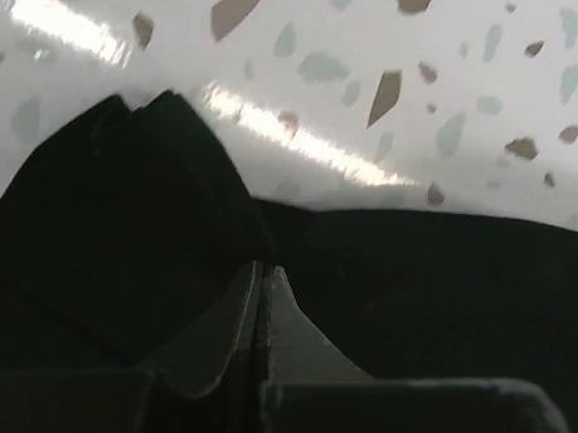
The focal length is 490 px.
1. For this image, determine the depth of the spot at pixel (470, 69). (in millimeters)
About 221 millimeters from the camera.
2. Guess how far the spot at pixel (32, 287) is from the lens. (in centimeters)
Its depth is about 18.2 centimeters.
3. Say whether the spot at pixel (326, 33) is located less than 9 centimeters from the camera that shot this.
nope
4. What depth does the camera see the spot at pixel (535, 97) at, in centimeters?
Depth: 23.3 centimeters.
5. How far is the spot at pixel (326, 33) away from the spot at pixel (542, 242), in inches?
Best guess: 5.9 inches.
